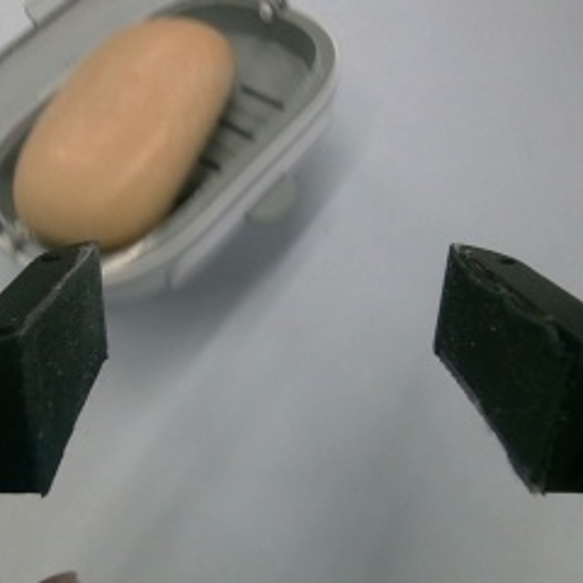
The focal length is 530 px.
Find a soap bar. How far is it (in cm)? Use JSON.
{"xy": [122, 129], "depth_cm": 15.3}
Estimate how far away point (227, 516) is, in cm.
17.6
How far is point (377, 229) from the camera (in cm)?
21.0
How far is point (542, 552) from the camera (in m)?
0.17
